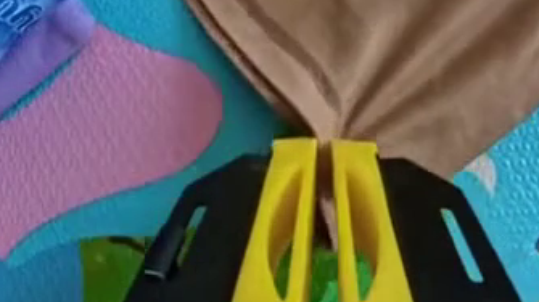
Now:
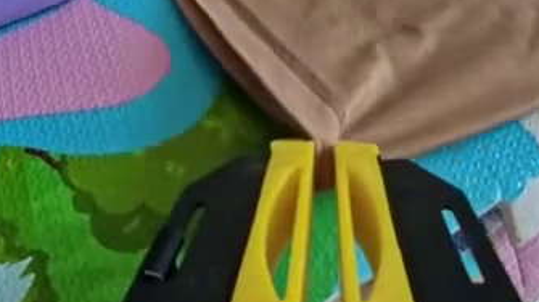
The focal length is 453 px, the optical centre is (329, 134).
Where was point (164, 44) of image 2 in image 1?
[208, 78]
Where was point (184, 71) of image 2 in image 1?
[238, 112]
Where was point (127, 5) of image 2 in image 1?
[152, 30]
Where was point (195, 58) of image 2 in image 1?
[242, 93]
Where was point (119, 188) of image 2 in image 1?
hidden
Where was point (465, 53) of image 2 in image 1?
out of view
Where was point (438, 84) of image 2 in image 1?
[514, 70]
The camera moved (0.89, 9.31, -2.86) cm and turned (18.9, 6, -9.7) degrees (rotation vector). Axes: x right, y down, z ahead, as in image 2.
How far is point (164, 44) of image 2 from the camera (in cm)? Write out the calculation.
Same point in image 1: (208, 78)
Lens distortion: too large to triangulate
Estimated depth ~ 27.4 cm
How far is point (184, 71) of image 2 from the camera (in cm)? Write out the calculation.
Same point in image 1: (238, 112)
Lens distortion: small
Corrected for the turn = (238, 112) rotated by (-18.9, -6, 9.7) degrees = (175, 245)
Parallax in y = 245 - 71 = 174 px
Pixels from centre = 245 - 134 = 111 px
Depth = (focal length * move down - pixels from centre * move ahead) / parallax = (453 * 9.31 - 111 * (-2.86)) / 174 = (4217.43 - (-317.46)) / 174 = 4534.89 / 174 = 26.1 cm
